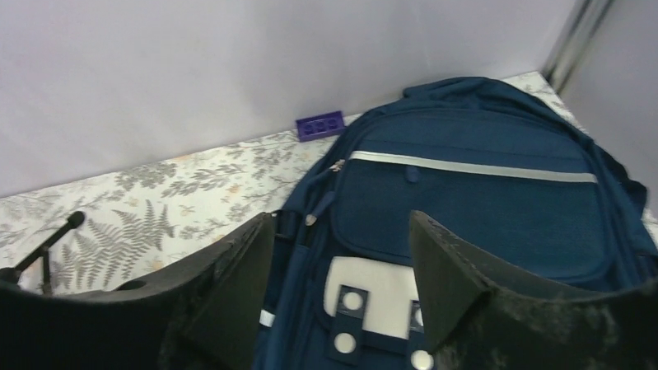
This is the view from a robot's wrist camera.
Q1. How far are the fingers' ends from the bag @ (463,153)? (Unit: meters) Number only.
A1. 0.250

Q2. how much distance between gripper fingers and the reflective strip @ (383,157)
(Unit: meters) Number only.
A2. 0.231

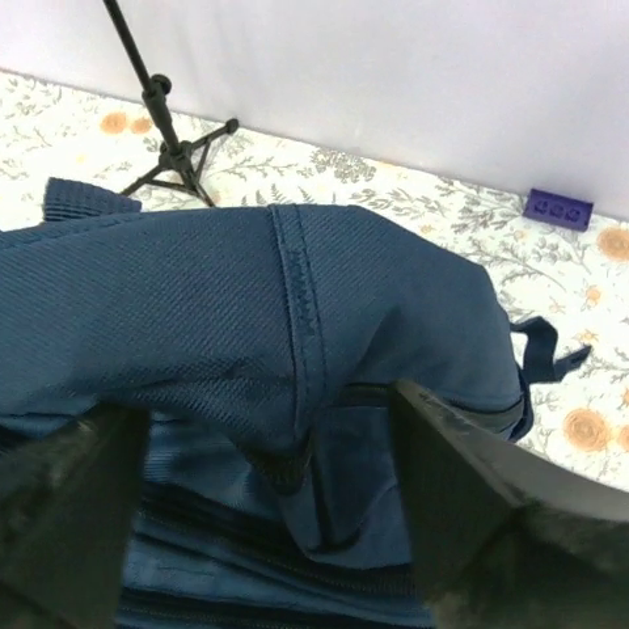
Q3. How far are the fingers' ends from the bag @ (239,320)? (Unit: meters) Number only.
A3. 0.040

